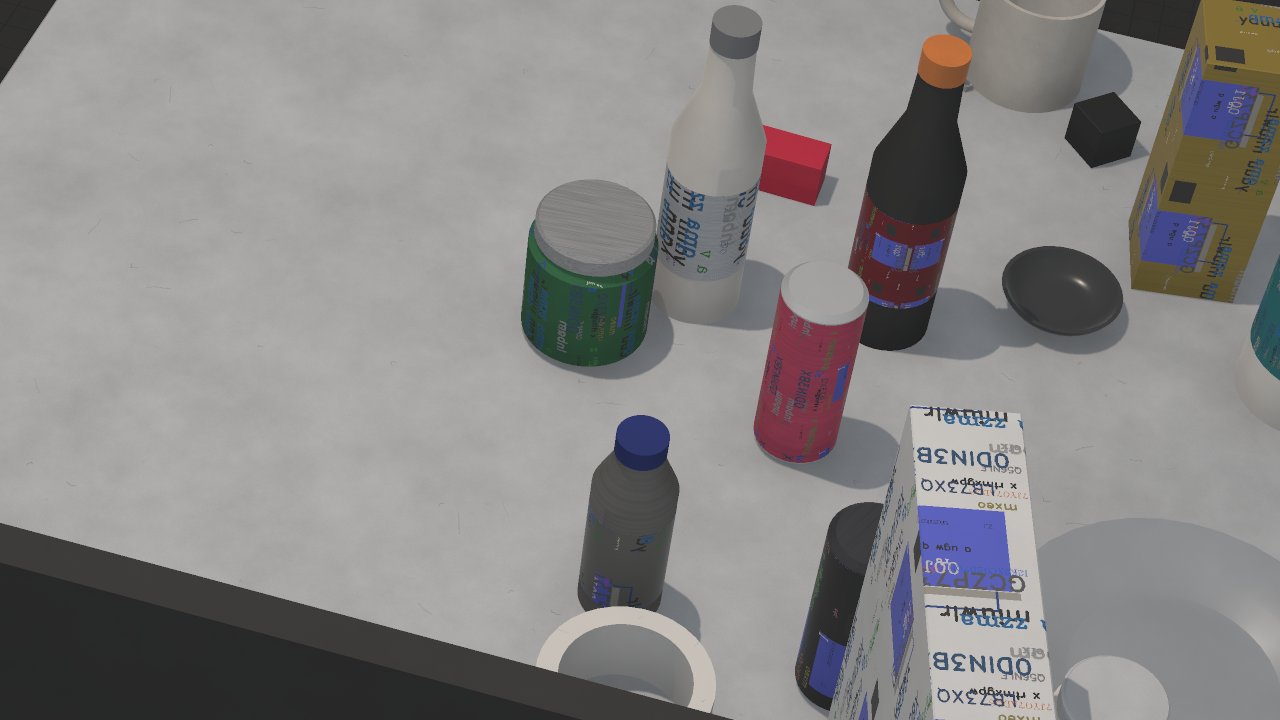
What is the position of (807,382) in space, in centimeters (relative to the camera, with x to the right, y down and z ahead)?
(10.1, 1.4, 155.2)

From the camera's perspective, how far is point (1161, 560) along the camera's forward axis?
1.57 m

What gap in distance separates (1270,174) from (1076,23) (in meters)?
0.21

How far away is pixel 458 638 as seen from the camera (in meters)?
1.49

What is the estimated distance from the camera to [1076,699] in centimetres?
132.1

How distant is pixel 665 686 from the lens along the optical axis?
1.48m

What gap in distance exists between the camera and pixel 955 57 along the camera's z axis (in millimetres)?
1536

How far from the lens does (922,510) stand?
119.4 cm

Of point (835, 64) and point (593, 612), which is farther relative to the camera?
point (835, 64)

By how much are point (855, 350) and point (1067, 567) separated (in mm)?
184

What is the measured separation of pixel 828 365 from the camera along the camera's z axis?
1.54 metres

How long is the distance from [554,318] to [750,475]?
158mm

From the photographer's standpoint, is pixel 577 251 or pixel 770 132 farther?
pixel 770 132

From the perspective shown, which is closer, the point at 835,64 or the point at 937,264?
the point at 937,264

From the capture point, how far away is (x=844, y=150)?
1817 millimetres

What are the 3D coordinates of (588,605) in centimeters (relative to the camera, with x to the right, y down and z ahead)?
(-3.0, 14.4, 150.9)

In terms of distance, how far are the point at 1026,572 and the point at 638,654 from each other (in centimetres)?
35.2

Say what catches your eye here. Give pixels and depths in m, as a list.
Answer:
- bottle [913, 201]: 1.589 m
